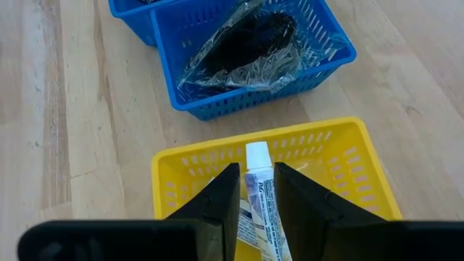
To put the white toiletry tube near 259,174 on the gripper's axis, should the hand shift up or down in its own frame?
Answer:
Down.
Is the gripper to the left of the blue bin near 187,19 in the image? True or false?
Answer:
False.
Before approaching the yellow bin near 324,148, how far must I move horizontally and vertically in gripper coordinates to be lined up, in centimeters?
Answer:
Right: 6.5 centimeters, down: 2.6 centimeters.
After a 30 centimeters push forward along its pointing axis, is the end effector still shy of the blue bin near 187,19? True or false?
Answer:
False.
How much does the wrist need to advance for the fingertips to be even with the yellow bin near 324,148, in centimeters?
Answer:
About 8.2 centimeters.
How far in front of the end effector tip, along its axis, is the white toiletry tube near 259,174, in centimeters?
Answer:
About 3.5 centimeters.
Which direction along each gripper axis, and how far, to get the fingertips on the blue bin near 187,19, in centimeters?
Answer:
Left: 5.6 centimeters, up: 7.8 centimeters, forward: 15.8 centimeters.
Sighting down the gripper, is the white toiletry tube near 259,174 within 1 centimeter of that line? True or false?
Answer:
False.
